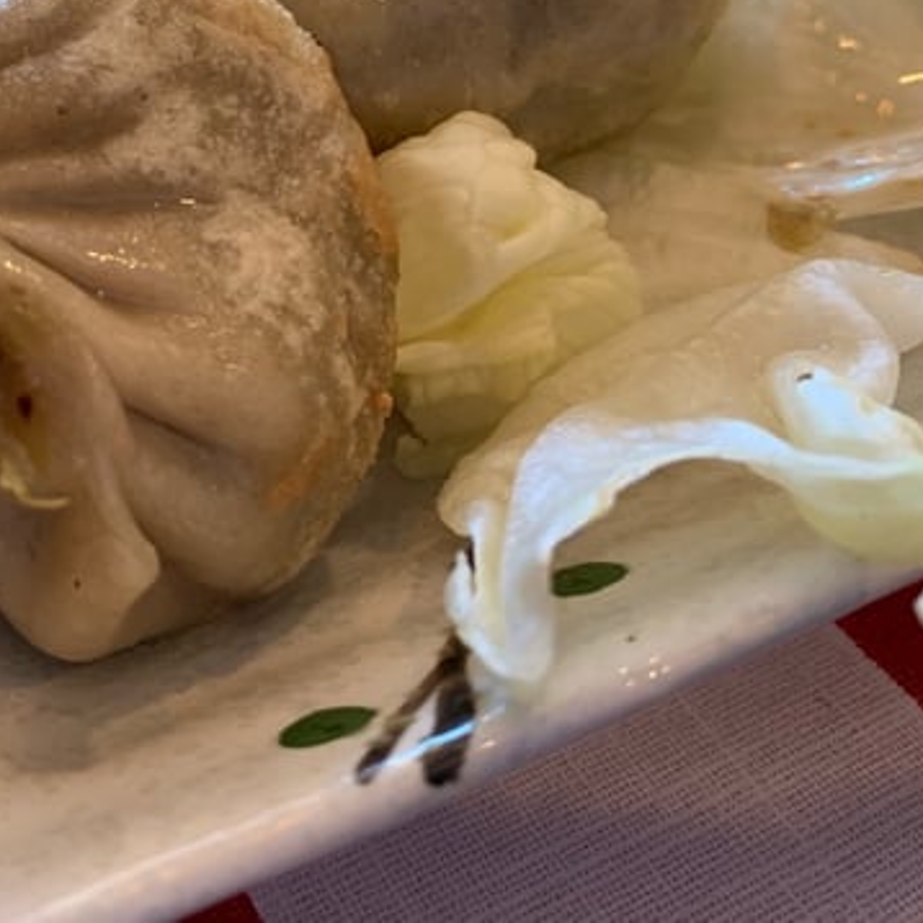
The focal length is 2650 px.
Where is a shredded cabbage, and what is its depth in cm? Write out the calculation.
Position in the image: (488, 282)
Endpoints: (439, 473), (506, 127)
Apparent span = sqrt((506 - 439)^2 + (473 - 127)^2) = 352 px
Physical span: about 3.3 cm
Distance = focal length * physical span / apparent span = 2650 * 3.3 / 352 = 24.8 cm
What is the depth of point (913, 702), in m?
0.240
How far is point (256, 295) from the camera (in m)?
0.217
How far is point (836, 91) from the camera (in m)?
0.284
